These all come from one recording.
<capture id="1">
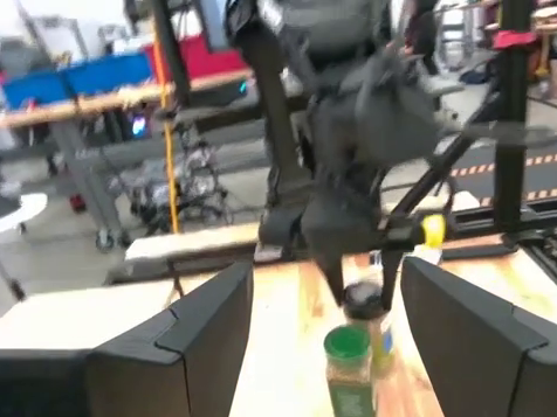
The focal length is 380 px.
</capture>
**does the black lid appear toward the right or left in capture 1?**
Right.

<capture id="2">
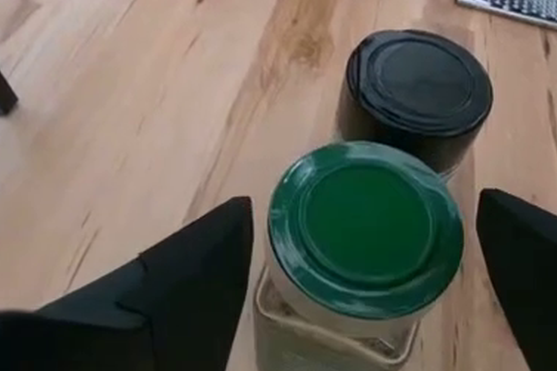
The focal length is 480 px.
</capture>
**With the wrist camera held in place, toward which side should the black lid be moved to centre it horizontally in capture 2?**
Left.

